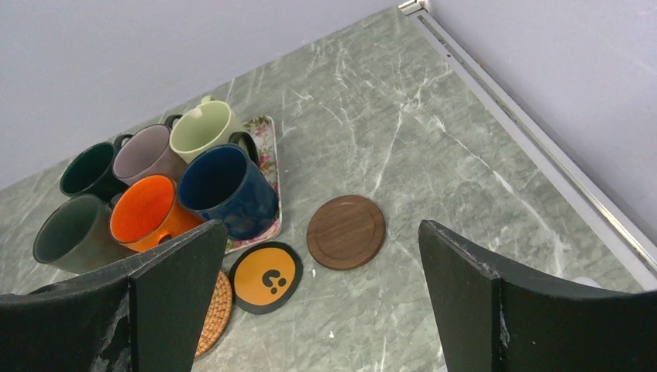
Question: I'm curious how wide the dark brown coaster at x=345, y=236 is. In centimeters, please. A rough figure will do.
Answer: 9 centimeters

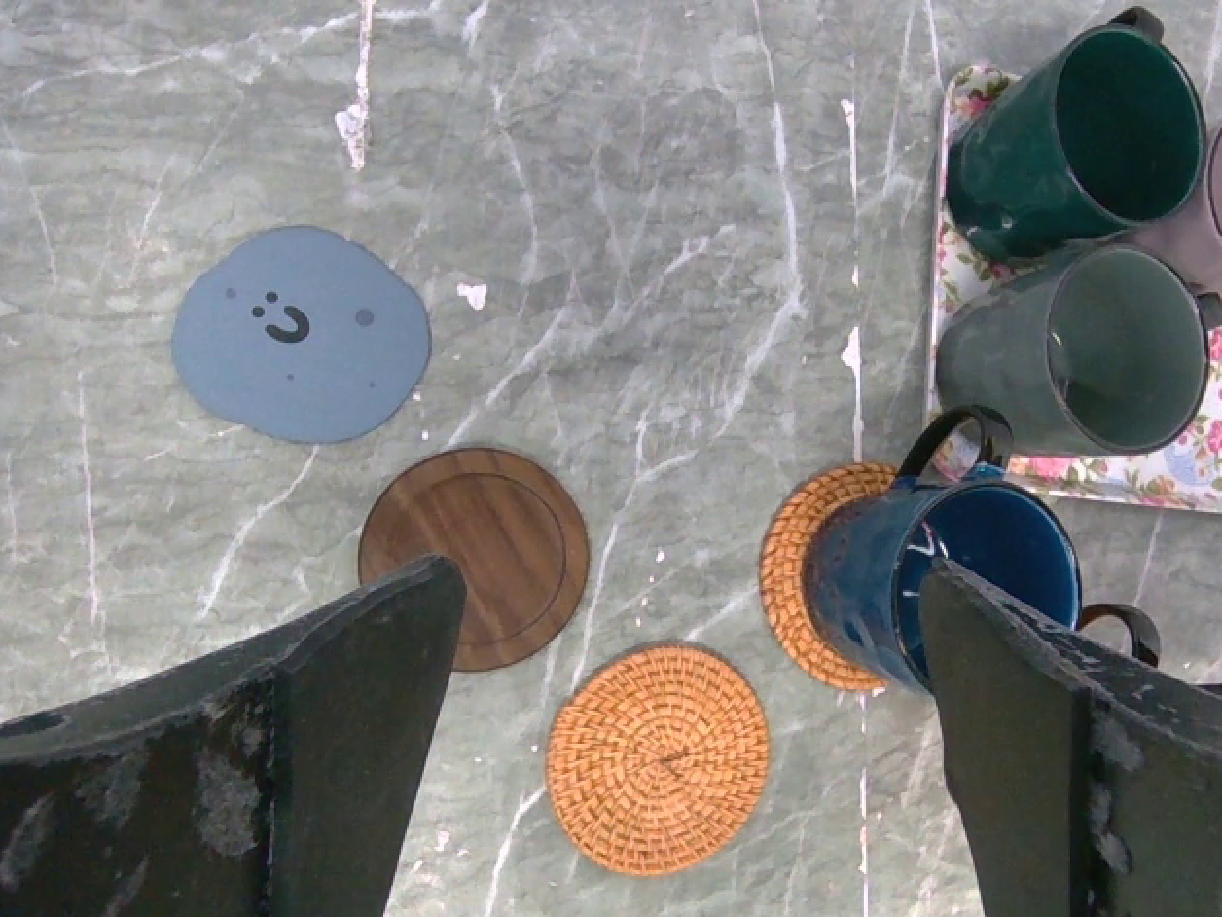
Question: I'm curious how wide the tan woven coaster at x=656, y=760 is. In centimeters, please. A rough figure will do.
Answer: 10 centimeters

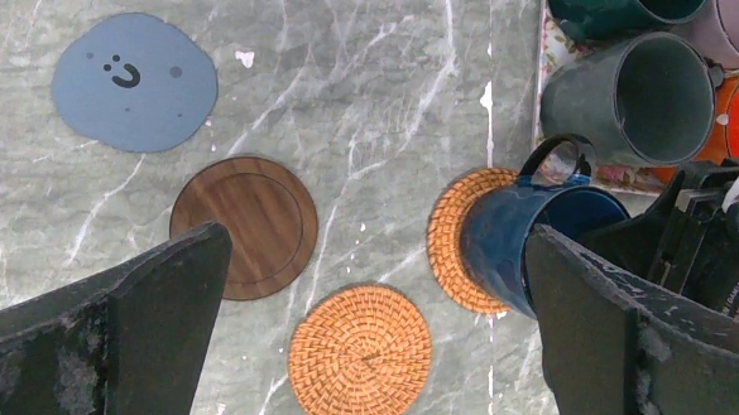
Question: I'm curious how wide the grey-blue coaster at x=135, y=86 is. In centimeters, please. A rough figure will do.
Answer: 8 centimeters

